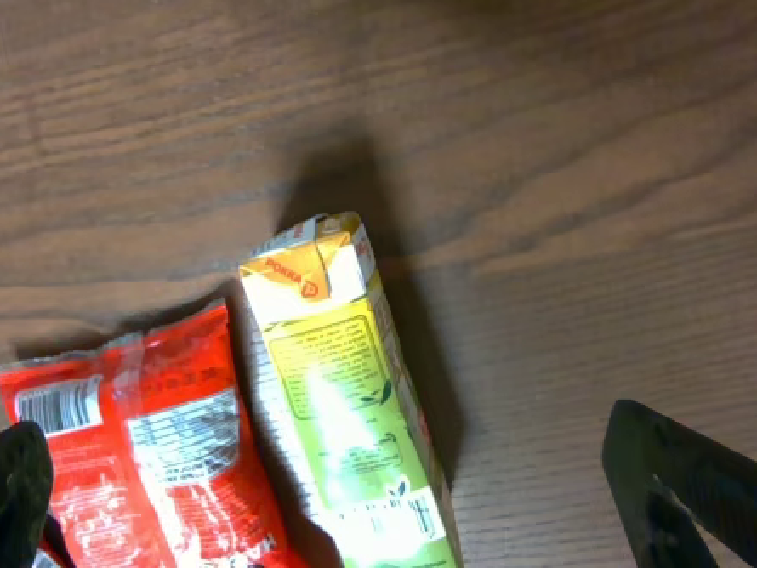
Question: Which side of the yellow-green juice carton seen at (349, 429) are the gripper jaws on in the image, right or left?
Answer: left

Question: Should the gripper translate right or left in the image frame to increase separation from the bigger packet seen at (160, 500)?
Answer: right

Question: Quick one: down or up in the image to get the gripper clear of the bigger packet seen at (160, 500)?
Answer: up

